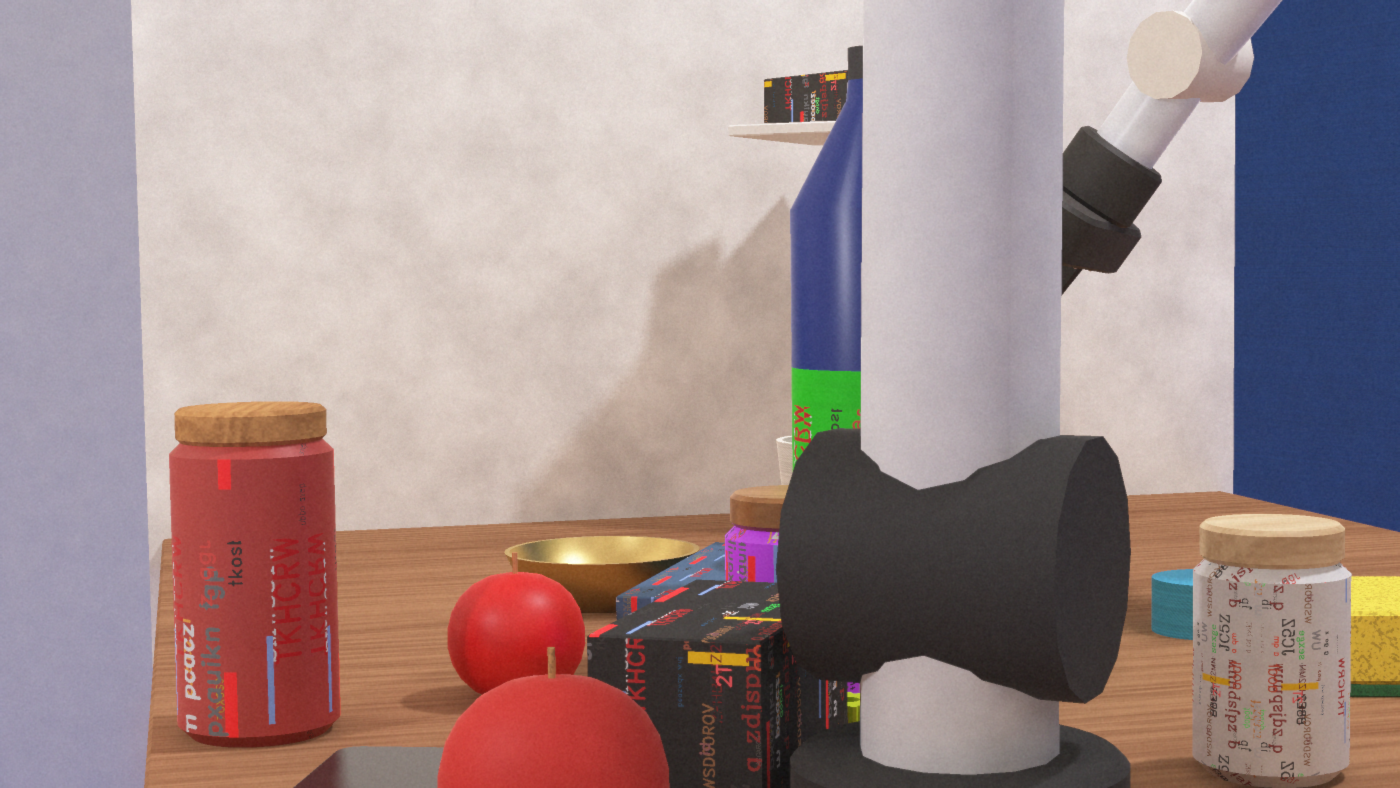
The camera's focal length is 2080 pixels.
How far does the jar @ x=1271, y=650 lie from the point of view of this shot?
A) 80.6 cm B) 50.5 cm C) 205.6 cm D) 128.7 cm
A)
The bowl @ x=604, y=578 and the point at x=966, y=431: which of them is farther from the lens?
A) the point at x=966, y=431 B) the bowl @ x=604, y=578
B)
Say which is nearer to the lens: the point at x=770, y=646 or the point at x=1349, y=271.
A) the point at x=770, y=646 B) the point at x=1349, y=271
A)
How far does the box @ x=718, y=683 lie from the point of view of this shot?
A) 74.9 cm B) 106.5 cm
A)
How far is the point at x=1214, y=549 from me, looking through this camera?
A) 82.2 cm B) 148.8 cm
A)
